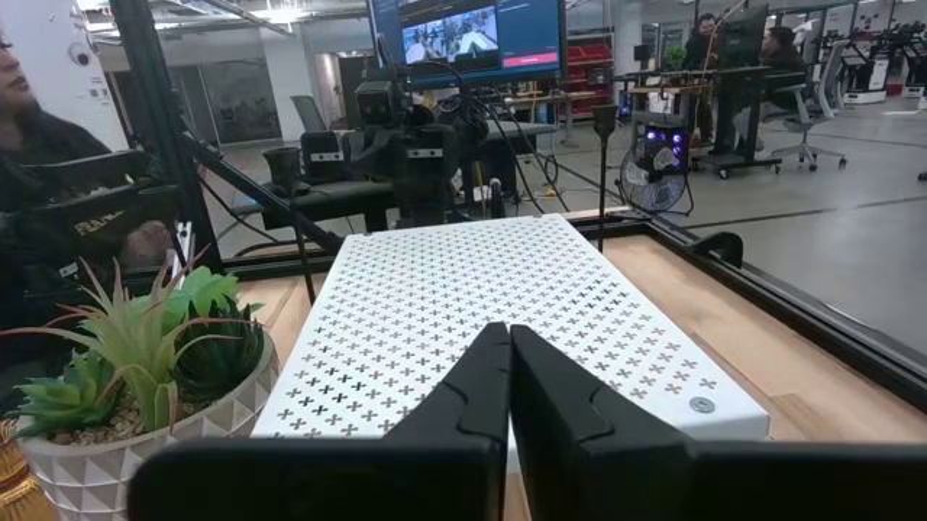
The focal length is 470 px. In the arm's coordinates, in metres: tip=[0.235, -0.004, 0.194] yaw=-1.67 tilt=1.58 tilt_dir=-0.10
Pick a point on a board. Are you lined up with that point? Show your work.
Board: pixel (510, 297)
Going straight down, the gripper lands: below the image
Error right in the image: about 0.013 m
Error up in the image: about 0.184 m
Image right, in the arm's axes = (cos(yaw), sin(yaw)) = (cos(-1.67), sin(-1.67)) = (-0.099, -0.995)
Image up, in the arm's axes = (-sin(yaw), cos(yaw)) = (0.995, -0.099)
Move = error right * image right + error up * image up = 0.013 * (-0.099, -0.995) + 0.184 * (0.995, -0.099) = (0.182, -0.031) m
Goal = tip + move = (0.235, -0.004) + (0.182, -0.031) = (0.417, -0.035) m
Distance to move = sqrt(0.182^2 + (-0.031)^2) = 0.185 m
Lined up (within 0.02 m)? 0.185 >= 0.02, so no
